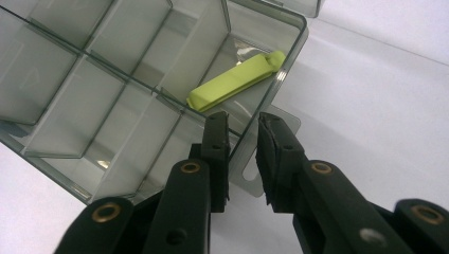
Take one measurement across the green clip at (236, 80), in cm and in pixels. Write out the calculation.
Actual size ≈ 1.5 cm
Edge pixels: (230, 69), (242, 90)
Size in pixels = √((242 - 230)² + (90 - 69)²) = 24 px
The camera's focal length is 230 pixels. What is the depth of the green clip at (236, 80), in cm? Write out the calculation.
Distance from the camera = focal length × actual size / size in pixels = 230 × 1.5 / 24 = 14.4 cm
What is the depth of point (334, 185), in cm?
6.2
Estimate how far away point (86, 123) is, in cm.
14.8
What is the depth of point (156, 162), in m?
0.149
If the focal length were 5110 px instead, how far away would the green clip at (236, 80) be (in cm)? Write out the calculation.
Distance from the camera = focal length × actual size / size in pixels = 5110 × 1.5 / 24 = 319.4 cm
